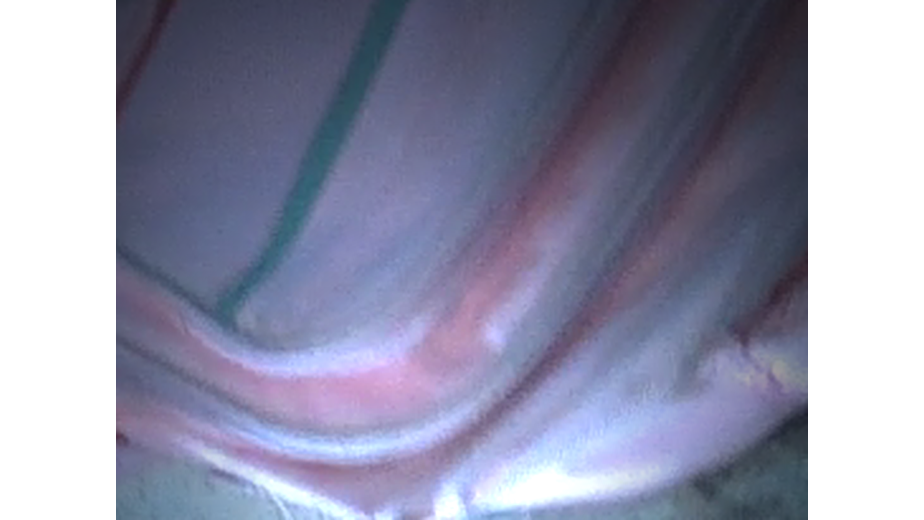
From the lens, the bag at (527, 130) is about 25.3 centimeters away.
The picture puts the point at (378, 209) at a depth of 26.8 centimeters.
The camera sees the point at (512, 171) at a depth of 25.2 centimeters.
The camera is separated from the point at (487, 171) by 25.5 centimeters.
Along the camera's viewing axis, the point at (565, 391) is 24.2 centimeters out.
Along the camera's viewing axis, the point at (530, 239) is 25.3 centimeters out.
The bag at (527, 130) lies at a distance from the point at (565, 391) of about 6.5 centimeters.
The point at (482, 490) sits 25.2 centimeters from the camera.
